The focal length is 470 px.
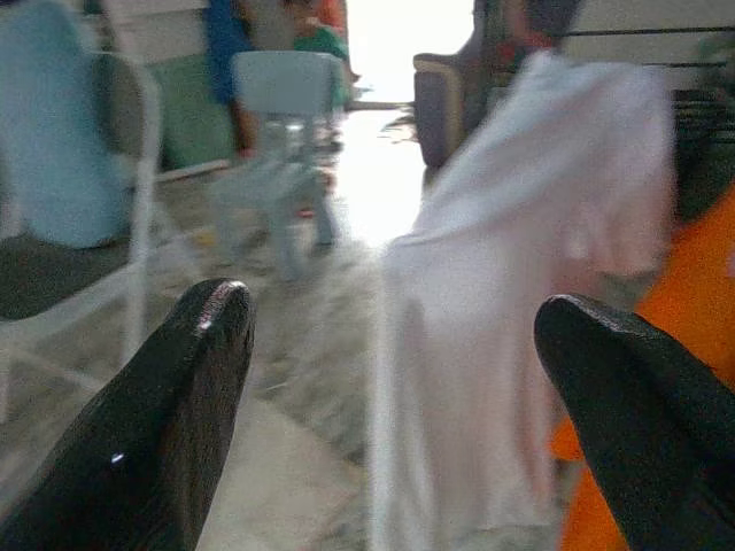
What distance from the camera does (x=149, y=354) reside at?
0.071m

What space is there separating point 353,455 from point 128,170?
73.8 centimetres

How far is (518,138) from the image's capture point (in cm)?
39.5

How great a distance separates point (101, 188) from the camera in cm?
89.2

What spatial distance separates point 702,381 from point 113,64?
3.536 feet

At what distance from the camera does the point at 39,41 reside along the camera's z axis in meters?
0.861

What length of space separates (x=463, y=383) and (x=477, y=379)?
0.020 meters

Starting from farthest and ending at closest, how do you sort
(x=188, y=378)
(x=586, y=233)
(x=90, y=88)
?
(x=90, y=88)
(x=586, y=233)
(x=188, y=378)

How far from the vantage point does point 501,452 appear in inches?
23.43

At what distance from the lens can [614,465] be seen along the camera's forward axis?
0.249 feet

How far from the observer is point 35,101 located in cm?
87.2

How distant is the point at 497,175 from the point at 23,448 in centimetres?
117.5

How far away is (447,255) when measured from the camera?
1.313ft

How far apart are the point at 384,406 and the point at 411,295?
11.1cm

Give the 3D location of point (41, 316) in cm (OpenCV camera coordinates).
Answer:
(-56.2, 7.1, 79.9)

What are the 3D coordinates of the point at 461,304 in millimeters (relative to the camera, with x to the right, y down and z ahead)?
(85, 28, 435)

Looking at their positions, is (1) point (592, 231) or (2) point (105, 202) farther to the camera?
(2) point (105, 202)

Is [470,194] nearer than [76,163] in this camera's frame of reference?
Yes

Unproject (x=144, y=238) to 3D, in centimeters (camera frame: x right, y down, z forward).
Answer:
(-42.6, -7.0, 88.2)

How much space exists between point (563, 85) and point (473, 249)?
159 mm

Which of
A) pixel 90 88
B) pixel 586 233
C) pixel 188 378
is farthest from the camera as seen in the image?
pixel 90 88

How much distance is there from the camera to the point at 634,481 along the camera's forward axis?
72 mm

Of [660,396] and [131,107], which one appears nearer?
[660,396]
